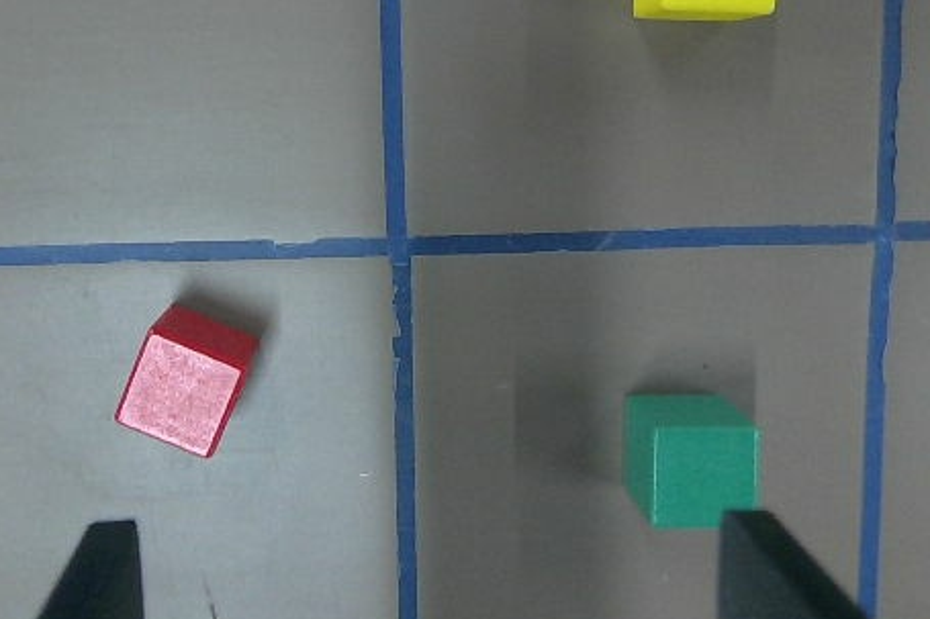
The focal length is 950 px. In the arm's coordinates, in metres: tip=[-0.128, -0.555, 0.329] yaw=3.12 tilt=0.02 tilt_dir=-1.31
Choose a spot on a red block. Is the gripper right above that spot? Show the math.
Red block: pixel (195, 360)
Going straight down, the gripper lands at: (382, 252)
Gap right in the image: about -0.087 m
Gap up in the image: about -0.042 m
Image right, in the arm's axes = (cos(yaw), sin(yaw)) = (cos(3.12), sin(3.12)) = (-1.000, 0.022)
Image up, in the arm's axes = (-sin(yaw), cos(yaw)) = (-0.022, -1.000)
Move = gap right * image right + gap up * image up = -0.087 * (-1.000, 0.022) + (-0.042) * (-0.022, -1.000) = (0.088, 0.040) m
Goal = tip + move = (-0.128, -0.555) + (0.088, 0.040) = (-0.040, -0.515) m
Length of the move = sqrt(0.088^2 + 0.040^2) = 0.097 m
Lined up (within 0.02 m)? 0.097 >= 0.02, so no
